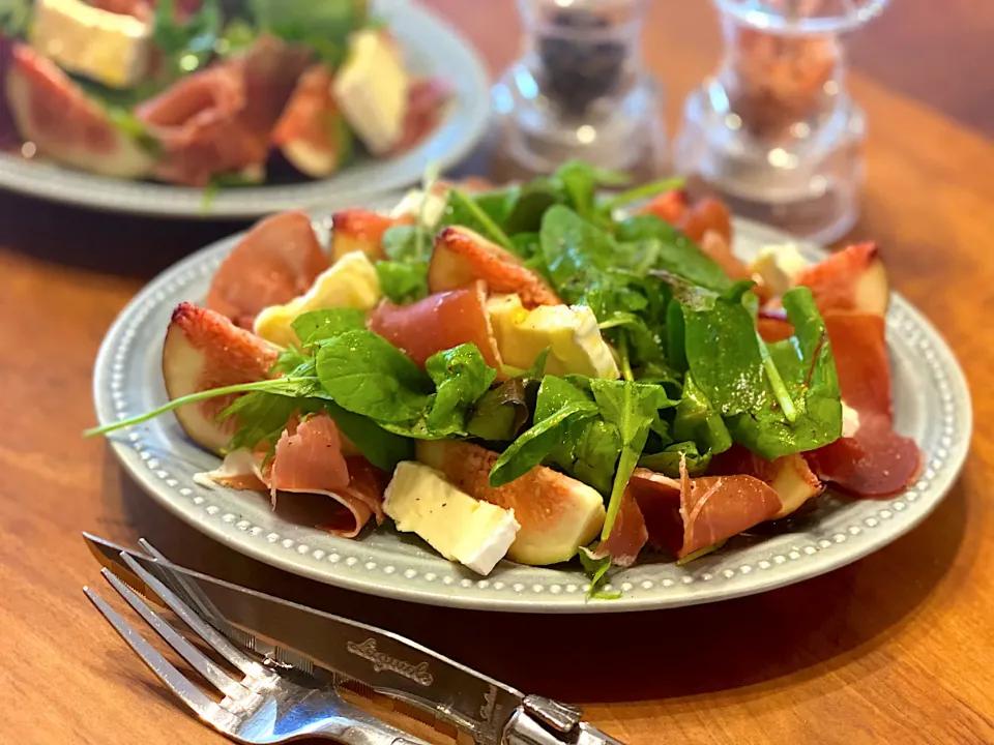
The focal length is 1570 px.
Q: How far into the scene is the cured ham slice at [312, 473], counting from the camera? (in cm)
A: 41.7
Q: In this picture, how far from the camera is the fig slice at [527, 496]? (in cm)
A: 41.3
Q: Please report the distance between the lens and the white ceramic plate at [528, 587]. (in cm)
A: 39.9
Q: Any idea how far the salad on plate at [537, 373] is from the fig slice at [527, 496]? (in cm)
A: 3.7
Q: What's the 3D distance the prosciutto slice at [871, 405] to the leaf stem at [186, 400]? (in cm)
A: 19.8
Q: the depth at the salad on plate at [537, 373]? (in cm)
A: 43.1
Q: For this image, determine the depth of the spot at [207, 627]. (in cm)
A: 40.3
